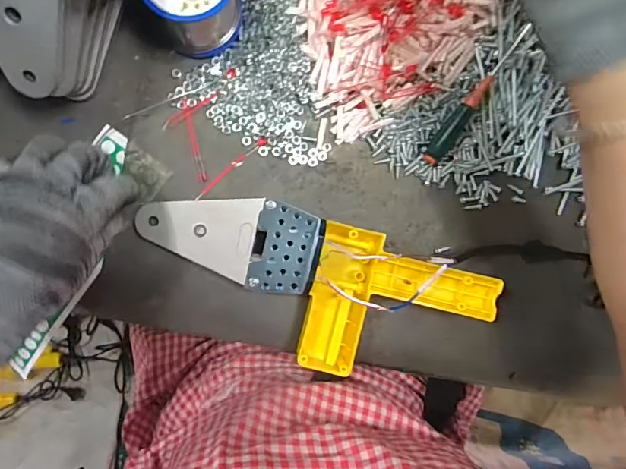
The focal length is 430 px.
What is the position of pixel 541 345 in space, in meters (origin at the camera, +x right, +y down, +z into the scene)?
(0.203, 0.100, 0.405)

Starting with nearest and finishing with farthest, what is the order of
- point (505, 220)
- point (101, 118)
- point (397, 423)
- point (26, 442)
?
point (101, 118), point (397, 423), point (505, 220), point (26, 442)

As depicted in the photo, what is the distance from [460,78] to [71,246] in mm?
306

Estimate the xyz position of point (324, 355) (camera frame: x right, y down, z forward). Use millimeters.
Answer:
(8, 101, 361)

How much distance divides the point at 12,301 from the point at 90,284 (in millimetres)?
101

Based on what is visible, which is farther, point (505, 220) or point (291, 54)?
point (505, 220)

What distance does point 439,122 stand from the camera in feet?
1.195

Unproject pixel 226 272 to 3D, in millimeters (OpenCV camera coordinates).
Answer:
(-67, 29, 324)

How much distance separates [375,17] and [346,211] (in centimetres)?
14.9

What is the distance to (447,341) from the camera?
1.274ft

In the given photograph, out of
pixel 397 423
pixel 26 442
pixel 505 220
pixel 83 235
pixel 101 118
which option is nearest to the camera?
pixel 83 235

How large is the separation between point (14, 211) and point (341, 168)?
236mm

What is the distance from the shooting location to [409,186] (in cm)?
37.4

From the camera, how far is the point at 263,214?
323 millimetres

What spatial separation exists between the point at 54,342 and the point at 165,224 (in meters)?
0.890

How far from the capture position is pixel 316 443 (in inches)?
11.29

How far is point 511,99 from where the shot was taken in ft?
1.192

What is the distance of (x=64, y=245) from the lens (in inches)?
9.29

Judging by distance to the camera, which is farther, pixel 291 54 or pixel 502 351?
pixel 502 351

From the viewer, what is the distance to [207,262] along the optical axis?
1.061 feet

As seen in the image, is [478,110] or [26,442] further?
[26,442]

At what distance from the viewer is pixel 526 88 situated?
0.360m

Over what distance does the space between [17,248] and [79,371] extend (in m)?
0.955
